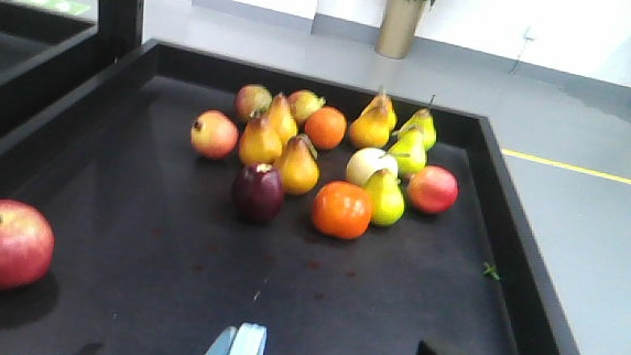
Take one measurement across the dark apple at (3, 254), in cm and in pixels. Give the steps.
Physical span ≈ 9.7 cm
Edge pixels: (3, 200), (3, 289)
Apparent span = 289 - 200 = 89 px
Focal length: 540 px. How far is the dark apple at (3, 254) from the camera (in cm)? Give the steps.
Distance = focal length × physical span / apparent span = 540 × 9.7 / 89 = 58.9 cm
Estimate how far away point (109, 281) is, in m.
0.641
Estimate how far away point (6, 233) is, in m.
0.556
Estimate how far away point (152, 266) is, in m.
0.675
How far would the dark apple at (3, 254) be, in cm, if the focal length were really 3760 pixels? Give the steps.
Distance = focal length × physical span / apparent span = 3760 × 9.7 / 89 = 409.8 cm
